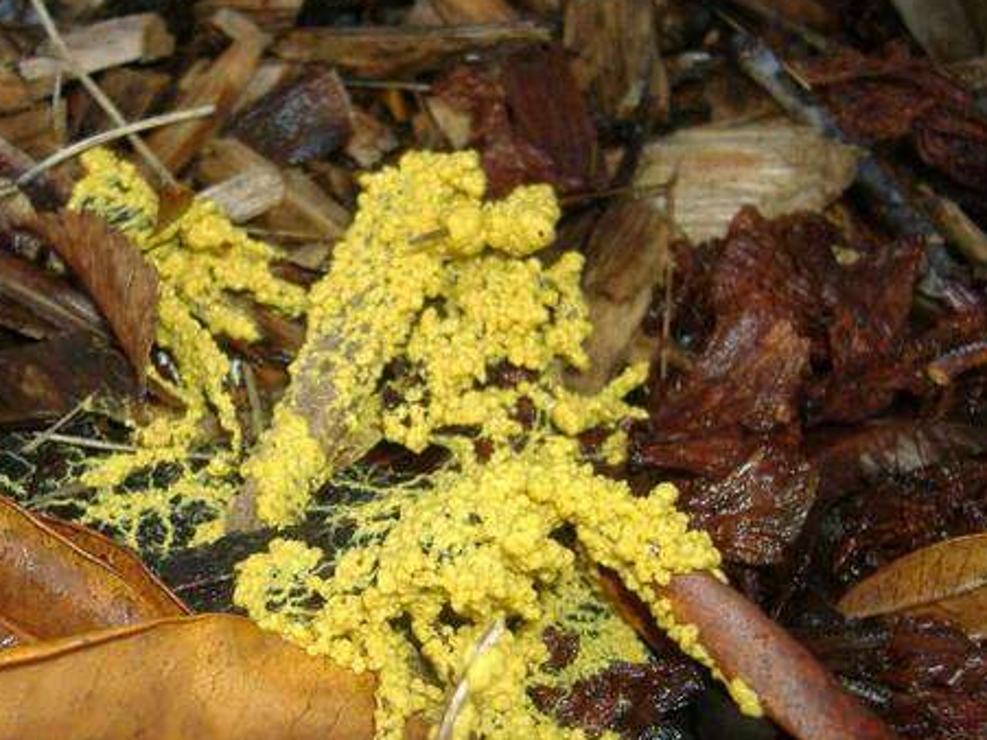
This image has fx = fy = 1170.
longest side of the wood chip at [399, 44] ... 2.5 in.
the wood chip at [399, 44] breadth ... 0.4 in.
